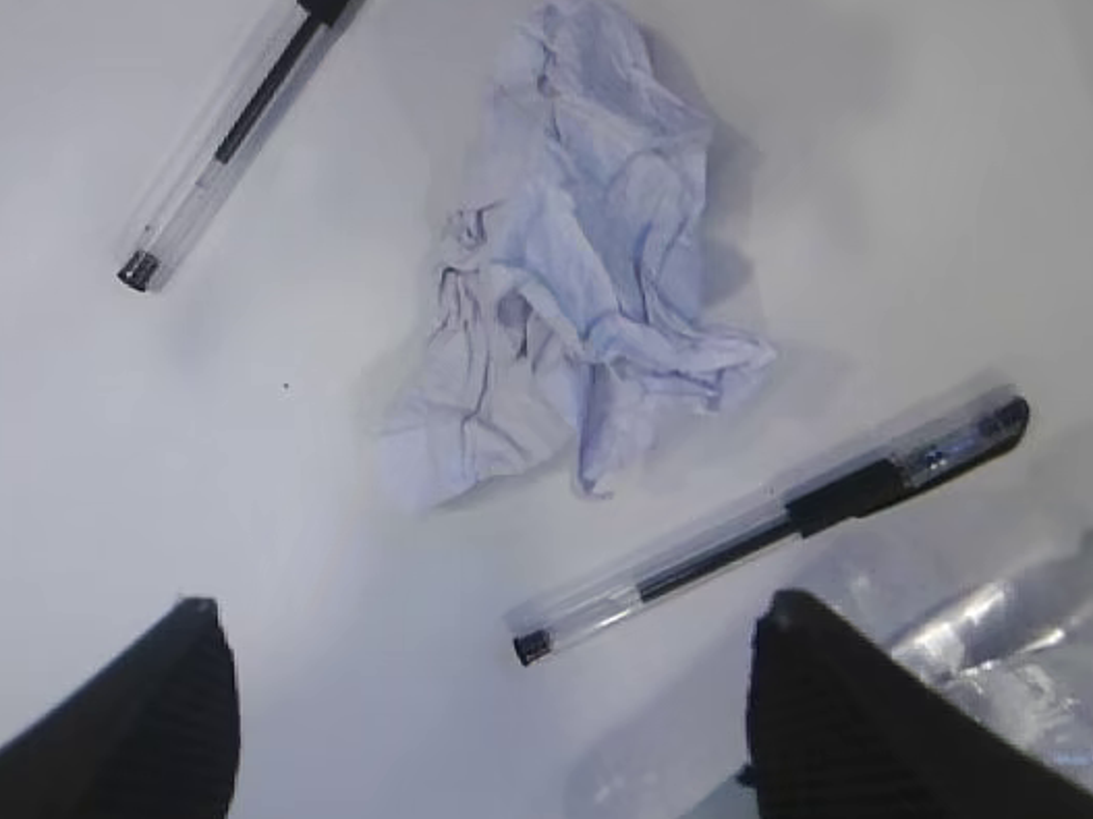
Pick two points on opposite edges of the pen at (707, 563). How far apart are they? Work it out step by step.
Actual size ≈ 14.9 cm
Edges: (519, 654), (1030, 409)
Size in the image = sqrt((1030 - 519)^2 + (654 - 409)^2) = 567 px
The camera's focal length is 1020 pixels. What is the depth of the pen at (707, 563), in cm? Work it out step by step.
Distance from the camera = focal length * actual size / size in the image = 1020 * 14.9 / 567 = 26.8 cm
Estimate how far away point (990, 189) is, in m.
0.271
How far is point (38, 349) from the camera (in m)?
0.269
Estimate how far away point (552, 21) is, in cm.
23.7
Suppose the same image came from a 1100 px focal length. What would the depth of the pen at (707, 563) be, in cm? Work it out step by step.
Distance from the camera = focal length * actual size / size in the image = 1100 * 14.9 / 567 = 28.9 cm
